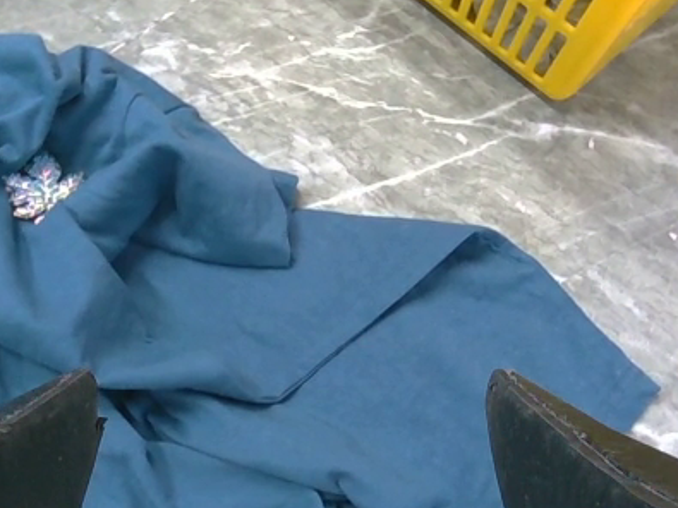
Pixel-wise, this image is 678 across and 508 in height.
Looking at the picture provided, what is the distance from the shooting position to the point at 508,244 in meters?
0.394

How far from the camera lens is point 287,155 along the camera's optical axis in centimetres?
41.9

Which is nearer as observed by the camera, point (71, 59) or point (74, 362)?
point (74, 362)

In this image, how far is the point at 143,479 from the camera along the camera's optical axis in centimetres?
30.0

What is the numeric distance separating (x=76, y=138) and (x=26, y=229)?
0.193 ft

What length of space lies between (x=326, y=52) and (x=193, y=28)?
91mm

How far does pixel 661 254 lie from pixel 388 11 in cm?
24.1

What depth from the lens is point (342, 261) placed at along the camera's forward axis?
37.8cm

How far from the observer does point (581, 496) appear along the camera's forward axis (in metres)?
0.096

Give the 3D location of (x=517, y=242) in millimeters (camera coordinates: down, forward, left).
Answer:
(-6, 405, -105)

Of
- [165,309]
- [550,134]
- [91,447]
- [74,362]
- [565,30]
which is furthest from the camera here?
[550,134]

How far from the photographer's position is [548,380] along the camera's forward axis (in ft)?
1.198

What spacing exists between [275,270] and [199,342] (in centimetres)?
5.8

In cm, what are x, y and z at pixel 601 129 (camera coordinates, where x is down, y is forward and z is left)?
(-8.0, 44.8, -17.0)

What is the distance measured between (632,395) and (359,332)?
0.152 meters

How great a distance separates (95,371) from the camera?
30.1 cm

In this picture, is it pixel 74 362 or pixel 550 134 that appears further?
pixel 550 134

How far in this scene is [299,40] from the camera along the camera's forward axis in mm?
460

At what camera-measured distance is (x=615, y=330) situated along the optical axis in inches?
15.19

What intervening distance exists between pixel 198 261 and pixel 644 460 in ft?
1.011

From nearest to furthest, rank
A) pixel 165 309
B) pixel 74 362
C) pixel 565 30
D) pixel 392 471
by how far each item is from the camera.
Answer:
pixel 74 362 < pixel 392 471 < pixel 165 309 < pixel 565 30

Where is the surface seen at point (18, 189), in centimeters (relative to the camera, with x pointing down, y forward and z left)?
(-3.4, 35.2, 16.9)

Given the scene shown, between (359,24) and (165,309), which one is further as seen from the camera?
(359,24)
